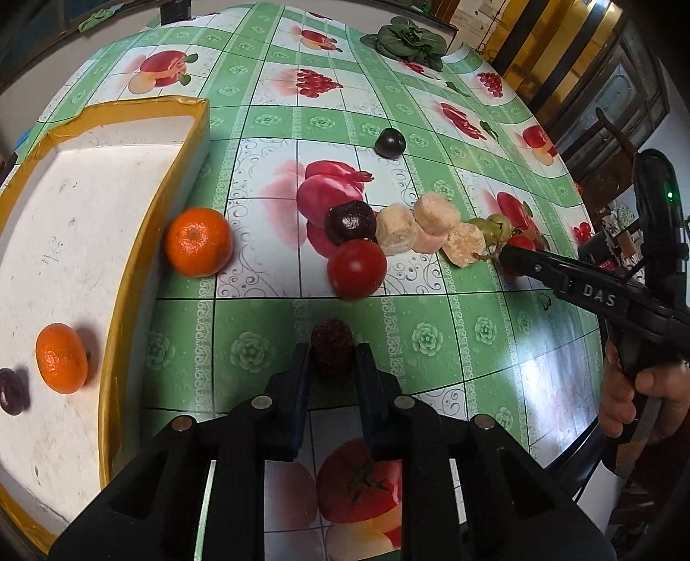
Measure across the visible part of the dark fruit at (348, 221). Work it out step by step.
True size ~ 2.9 cm
Edges: (324, 226), (375, 217)
Apparent size = sqrt((375 - 324)**2 + (226 - 217)**2) = 52 px
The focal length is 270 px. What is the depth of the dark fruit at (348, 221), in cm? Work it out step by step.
Depth = focal length * true size / apparent size = 270 * 2.9 / 52 = 15.1 cm
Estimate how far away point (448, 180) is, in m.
0.218
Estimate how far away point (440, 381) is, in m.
0.139
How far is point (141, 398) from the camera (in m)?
0.097
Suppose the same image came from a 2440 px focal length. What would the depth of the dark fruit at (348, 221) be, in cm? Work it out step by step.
Depth = focal length * true size / apparent size = 2440 * 2.9 / 52 = 136.1 cm
